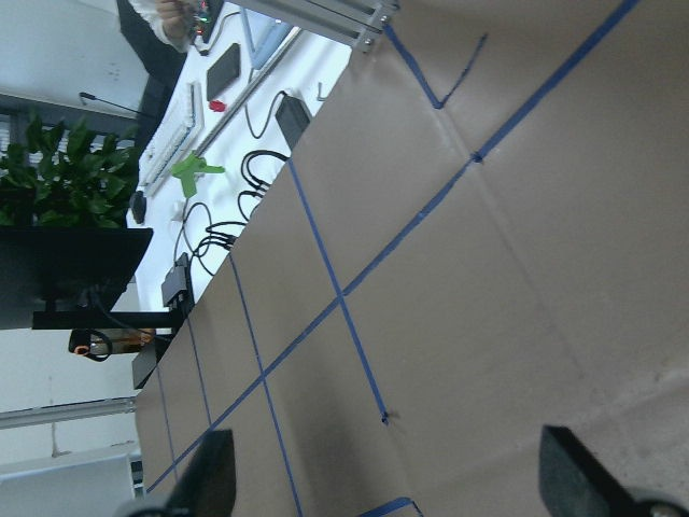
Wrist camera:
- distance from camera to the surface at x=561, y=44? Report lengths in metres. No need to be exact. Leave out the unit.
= 0.40
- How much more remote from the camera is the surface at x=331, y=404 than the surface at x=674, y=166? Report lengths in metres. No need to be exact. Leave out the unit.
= 0.30
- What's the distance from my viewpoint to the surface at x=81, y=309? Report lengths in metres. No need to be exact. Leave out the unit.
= 1.13
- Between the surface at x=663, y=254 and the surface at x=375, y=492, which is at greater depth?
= surface at x=375, y=492
